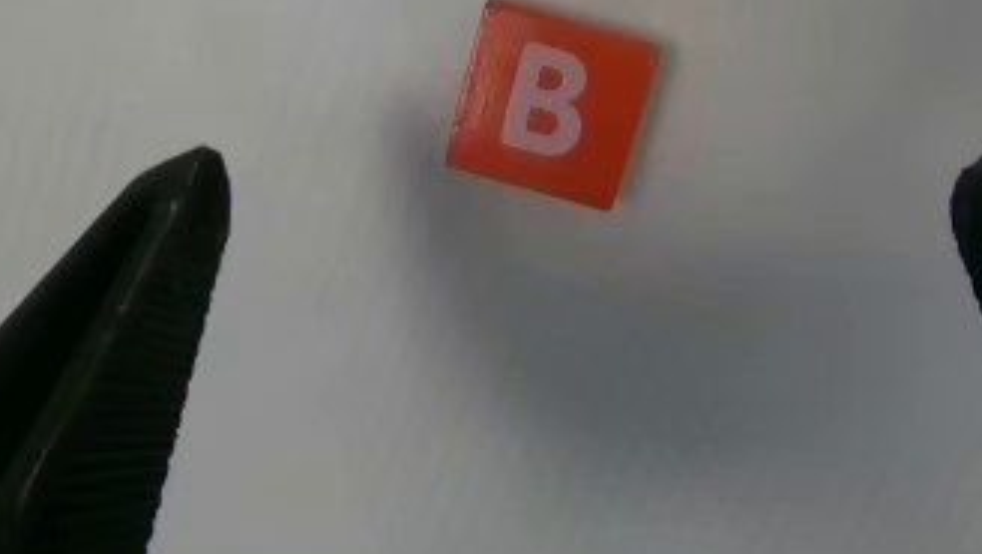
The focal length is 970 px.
required jaw opening for the block @ <558, 88> (cm): 2.9
the block @ <558, 88> distance from viewpoint (cm): 16.0
